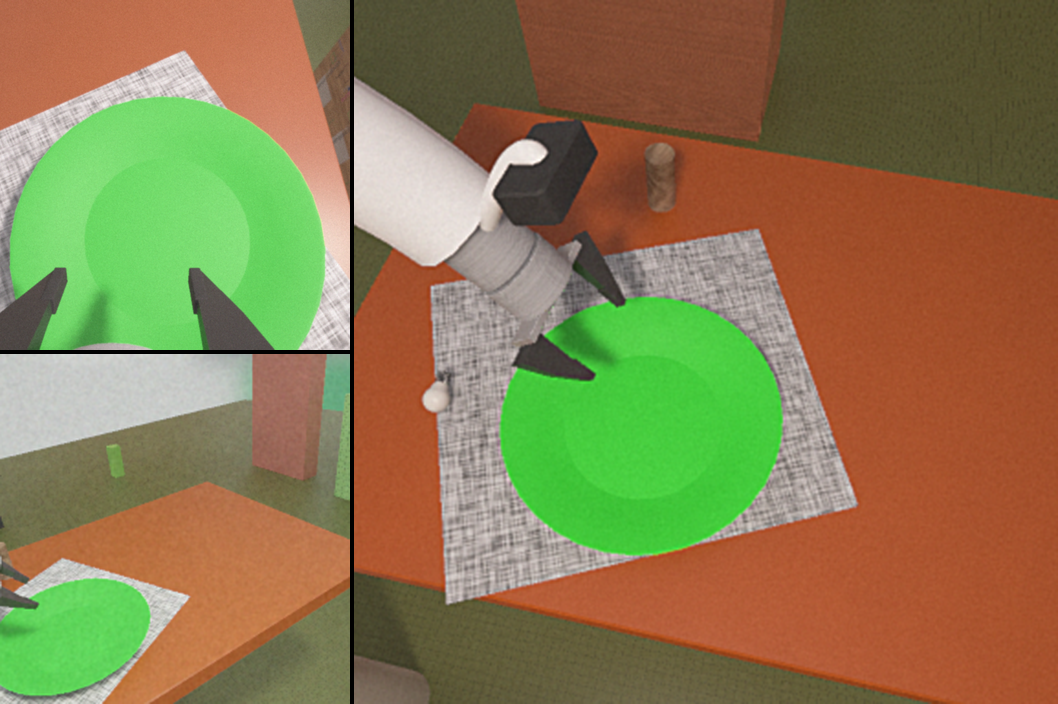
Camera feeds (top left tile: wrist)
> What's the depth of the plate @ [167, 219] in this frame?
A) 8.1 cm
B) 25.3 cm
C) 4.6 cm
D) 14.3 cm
B
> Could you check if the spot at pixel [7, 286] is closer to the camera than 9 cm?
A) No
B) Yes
A
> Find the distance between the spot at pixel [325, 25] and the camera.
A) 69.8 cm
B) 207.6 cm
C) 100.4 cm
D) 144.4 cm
D
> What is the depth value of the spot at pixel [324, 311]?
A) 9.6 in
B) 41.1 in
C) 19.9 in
A
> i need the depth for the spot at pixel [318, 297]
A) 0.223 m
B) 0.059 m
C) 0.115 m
A
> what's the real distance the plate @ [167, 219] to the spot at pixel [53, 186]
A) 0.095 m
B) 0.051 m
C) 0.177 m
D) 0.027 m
A
